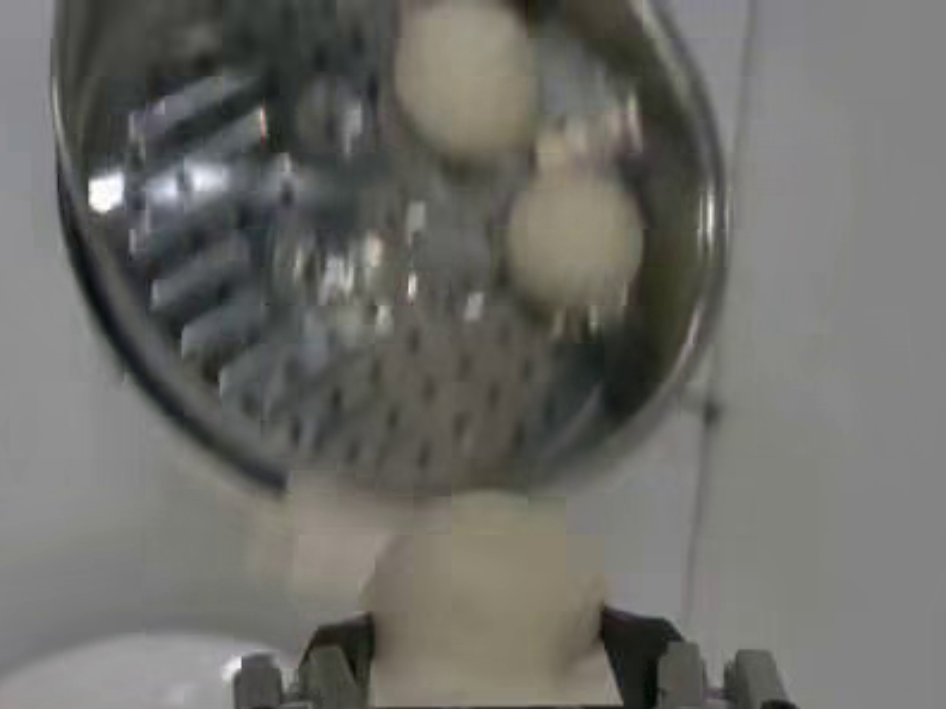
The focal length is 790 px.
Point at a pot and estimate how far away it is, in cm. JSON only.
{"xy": [381, 242], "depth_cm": 38.2}
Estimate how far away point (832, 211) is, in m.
0.598
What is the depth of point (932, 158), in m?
0.534
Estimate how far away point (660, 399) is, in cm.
35.4
